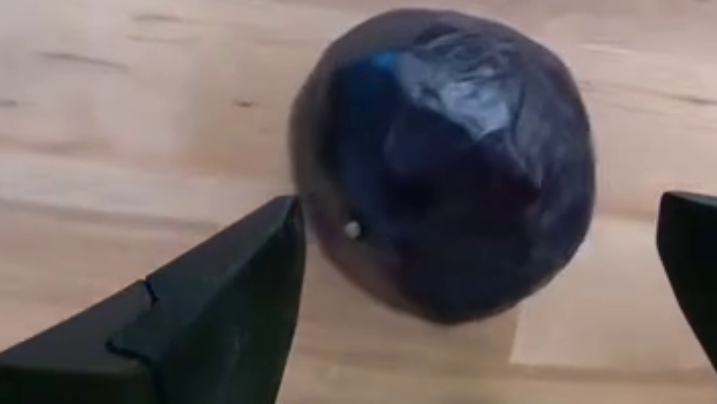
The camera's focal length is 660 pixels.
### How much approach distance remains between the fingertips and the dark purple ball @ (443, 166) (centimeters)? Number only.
0.9

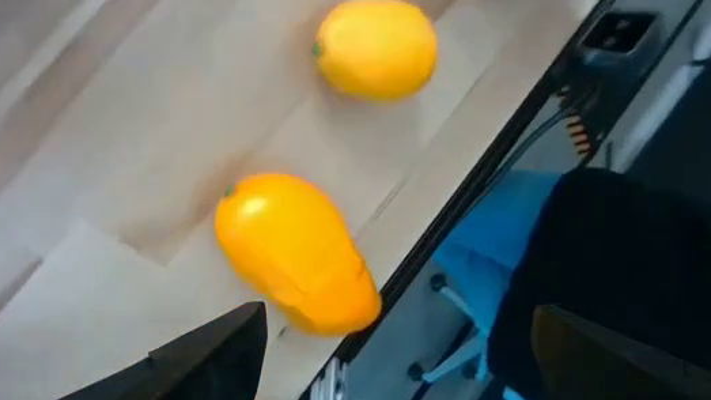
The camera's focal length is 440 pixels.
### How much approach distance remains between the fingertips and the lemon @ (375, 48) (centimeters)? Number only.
12.2

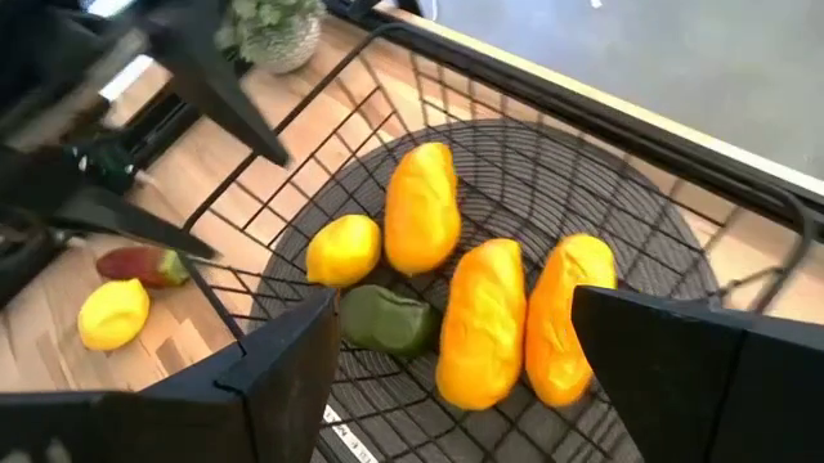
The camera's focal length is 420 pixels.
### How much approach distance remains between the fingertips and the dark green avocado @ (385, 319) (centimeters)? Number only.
16.0

